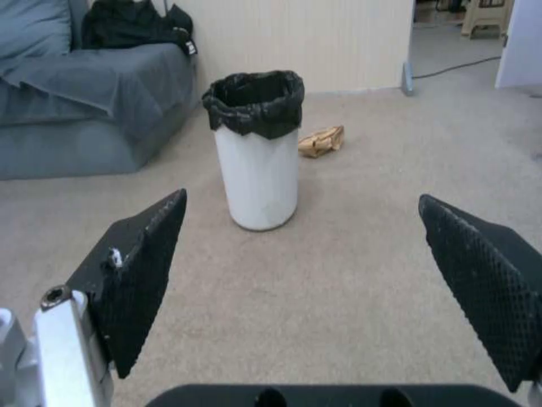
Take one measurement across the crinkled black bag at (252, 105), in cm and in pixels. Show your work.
Physical size ~ 22.2 cm
Edge pixels: (204, 105), (301, 105)
Apparent size = 301 - 204 = 97 px
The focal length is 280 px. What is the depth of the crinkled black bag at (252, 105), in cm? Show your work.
Depth = focal length * physical size / apparent size = 280 * 22.2 / 97 = 64.1 cm
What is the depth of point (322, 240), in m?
0.677
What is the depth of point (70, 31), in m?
1.401
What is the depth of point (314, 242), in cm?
67.4
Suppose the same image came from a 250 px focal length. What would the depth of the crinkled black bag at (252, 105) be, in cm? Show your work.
Depth = focal length * physical size / apparent size = 250 * 22.2 / 97 = 57.2 cm
